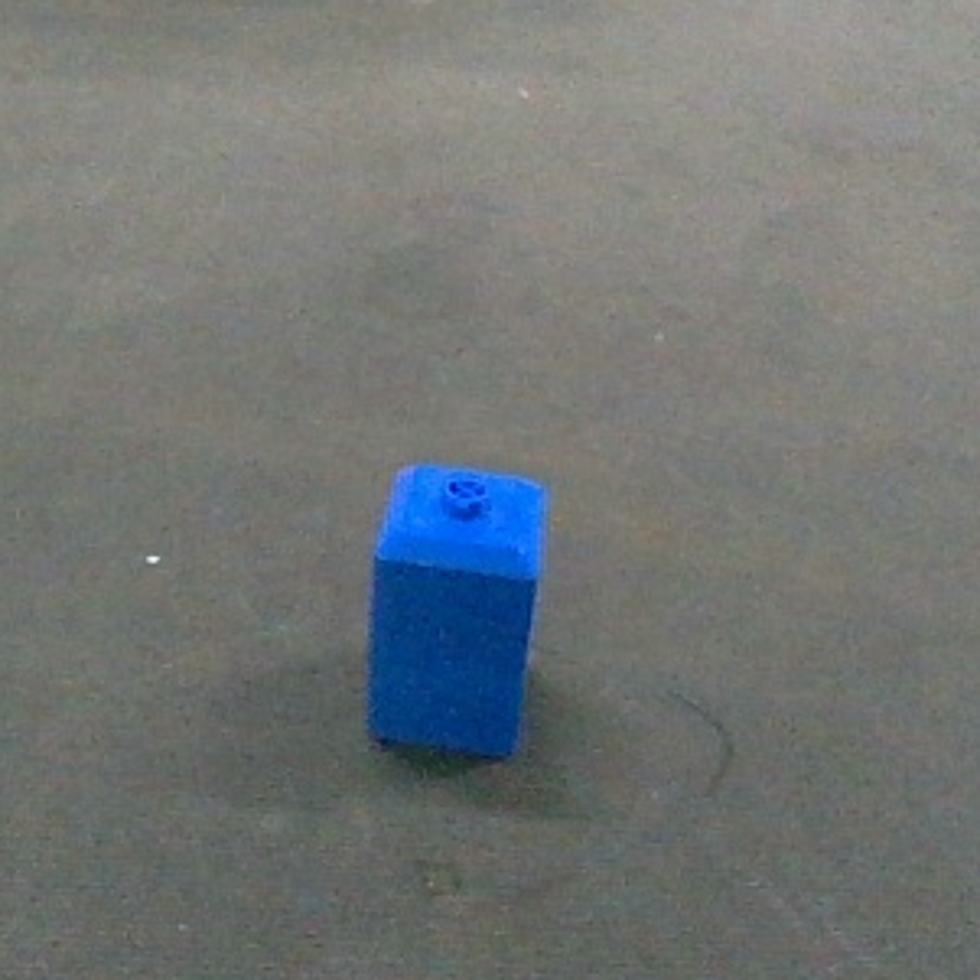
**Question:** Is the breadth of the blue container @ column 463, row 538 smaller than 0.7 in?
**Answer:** no

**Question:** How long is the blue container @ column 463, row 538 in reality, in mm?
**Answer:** 83

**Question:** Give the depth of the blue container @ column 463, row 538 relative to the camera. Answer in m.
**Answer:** 0.359

